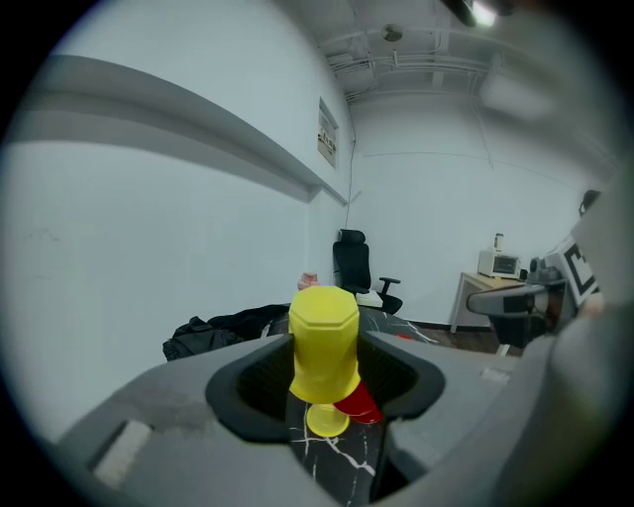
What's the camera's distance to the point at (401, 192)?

Approx. 151.7 cm.

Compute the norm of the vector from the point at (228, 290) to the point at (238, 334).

Approx. 33.7 cm.

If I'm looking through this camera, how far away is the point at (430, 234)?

Approx. 144.1 cm.

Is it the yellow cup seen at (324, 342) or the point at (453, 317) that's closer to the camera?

The yellow cup seen at (324, 342).

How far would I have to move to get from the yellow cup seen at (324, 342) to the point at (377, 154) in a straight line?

Approx. 209.9 cm.

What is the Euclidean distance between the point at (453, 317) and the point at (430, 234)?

Approx. 106.1 cm.

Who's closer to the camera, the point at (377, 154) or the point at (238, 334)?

The point at (238, 334).

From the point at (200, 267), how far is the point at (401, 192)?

Approx. 190.5 cm.

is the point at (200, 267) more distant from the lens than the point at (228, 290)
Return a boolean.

False

